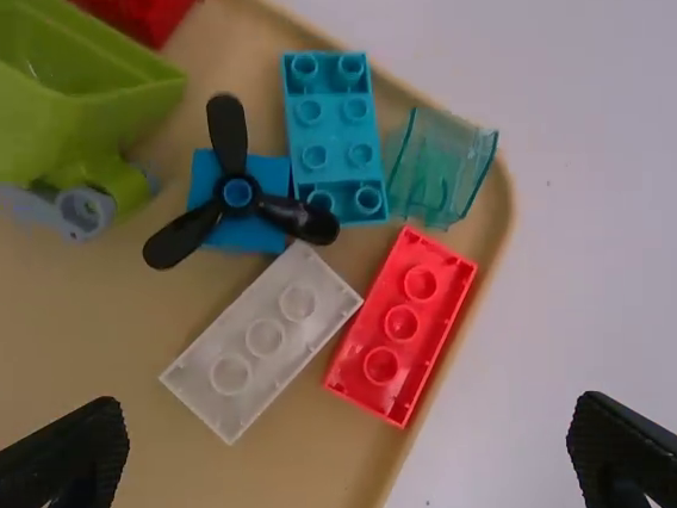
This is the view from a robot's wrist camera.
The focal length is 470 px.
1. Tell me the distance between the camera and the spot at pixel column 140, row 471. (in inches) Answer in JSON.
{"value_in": 6.2}
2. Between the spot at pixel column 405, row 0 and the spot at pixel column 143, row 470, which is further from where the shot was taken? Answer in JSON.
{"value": "spot at pixel column 405, row 0"}
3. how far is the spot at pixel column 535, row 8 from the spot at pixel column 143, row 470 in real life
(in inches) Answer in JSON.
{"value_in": 9.8}
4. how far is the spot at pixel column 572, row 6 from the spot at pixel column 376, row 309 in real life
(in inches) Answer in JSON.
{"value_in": 6.9}
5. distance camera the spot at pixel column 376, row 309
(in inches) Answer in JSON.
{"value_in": 6.6}
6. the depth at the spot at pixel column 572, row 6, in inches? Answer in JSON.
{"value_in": 8.5}
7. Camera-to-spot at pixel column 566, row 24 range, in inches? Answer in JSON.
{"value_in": 8.4}
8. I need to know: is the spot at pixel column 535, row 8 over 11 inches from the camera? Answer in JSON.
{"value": false}
